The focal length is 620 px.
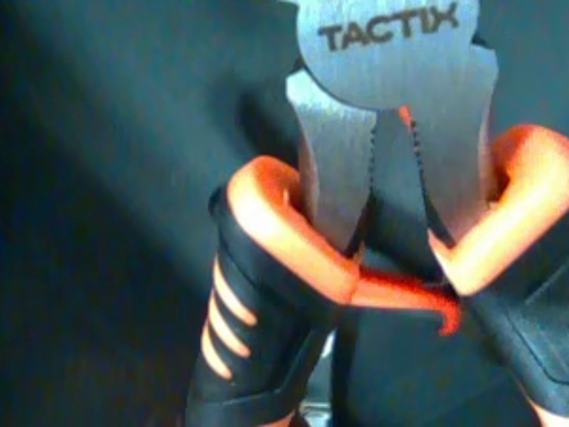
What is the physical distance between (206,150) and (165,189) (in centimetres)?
1.8

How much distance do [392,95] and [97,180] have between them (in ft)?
0.390

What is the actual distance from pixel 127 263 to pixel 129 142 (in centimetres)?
3.9

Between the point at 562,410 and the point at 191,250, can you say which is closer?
the point at 562,410

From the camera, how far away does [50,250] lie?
0.616 ft

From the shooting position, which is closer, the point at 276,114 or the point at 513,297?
the point at 513,297

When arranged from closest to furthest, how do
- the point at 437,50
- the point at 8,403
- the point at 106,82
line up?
the point at 437,50
the point at 8,403
the point at 106,82

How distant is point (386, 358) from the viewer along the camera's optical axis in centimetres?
20.5

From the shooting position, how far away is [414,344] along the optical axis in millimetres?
203

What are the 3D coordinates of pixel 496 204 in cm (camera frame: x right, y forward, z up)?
(3.0, 9.2, 0.1)

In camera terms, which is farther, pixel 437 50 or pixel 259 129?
pixel 259 129

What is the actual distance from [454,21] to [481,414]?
157 mm

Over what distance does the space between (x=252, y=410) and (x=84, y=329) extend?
0.116 metres

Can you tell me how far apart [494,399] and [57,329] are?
142mm

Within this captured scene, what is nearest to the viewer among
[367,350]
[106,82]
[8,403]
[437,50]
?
[437,50]

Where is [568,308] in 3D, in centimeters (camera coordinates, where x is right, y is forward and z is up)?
(3.9, 8.9, -1.3)

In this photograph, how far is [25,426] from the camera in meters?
0.147

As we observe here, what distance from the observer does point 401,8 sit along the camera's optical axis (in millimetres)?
83

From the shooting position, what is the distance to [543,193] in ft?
0.288

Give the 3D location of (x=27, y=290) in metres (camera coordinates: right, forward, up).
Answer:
(-0.078, 0.179, -0.023)

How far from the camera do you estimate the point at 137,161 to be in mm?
180

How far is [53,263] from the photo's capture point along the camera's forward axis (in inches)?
7.42

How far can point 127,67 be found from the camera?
0.557 ft
